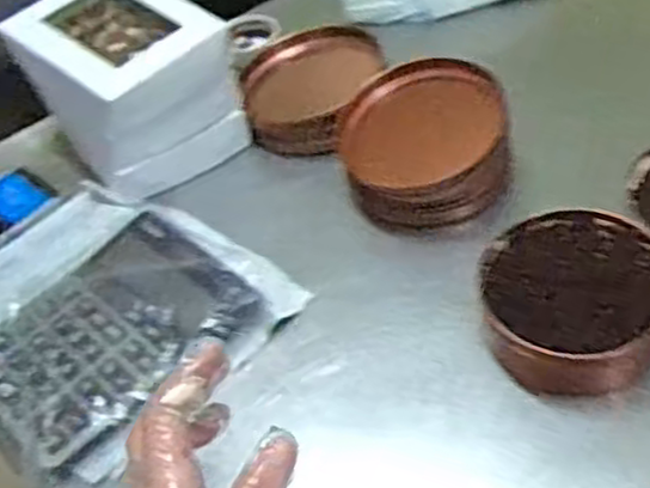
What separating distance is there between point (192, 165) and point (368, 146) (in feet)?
0.580

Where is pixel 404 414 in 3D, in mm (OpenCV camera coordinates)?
(59, 126, 634)

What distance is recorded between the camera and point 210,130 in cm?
86.1

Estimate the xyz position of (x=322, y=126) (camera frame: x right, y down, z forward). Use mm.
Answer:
(1, -108, 832)

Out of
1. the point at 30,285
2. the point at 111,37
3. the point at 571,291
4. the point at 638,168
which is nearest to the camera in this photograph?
the point at 571,291

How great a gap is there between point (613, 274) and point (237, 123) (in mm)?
402

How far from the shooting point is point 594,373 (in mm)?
629

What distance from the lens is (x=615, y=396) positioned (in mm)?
619

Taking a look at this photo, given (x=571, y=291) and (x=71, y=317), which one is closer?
(x=571, y=291)

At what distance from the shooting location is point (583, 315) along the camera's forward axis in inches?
25.40

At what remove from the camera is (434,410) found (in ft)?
2.074

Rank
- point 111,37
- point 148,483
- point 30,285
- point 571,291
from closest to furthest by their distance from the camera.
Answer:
point 148,483
point 571,291
point 30,285
point 111,37

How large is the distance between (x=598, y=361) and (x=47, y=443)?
0.412 meters

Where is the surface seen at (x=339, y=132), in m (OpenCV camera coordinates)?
(0.017, -0.103, 0.826)

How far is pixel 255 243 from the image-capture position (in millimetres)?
793

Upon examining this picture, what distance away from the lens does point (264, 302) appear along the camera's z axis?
0.720 m

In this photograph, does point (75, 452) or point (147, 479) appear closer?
point (147, 479)

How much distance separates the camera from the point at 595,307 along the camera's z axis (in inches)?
25.40

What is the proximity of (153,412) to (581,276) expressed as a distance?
1.236 feet

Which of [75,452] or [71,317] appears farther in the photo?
[71,317]

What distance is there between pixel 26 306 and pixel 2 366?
5.4 centimetres

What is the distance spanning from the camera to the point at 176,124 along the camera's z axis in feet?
2.736

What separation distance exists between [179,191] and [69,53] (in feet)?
0.560
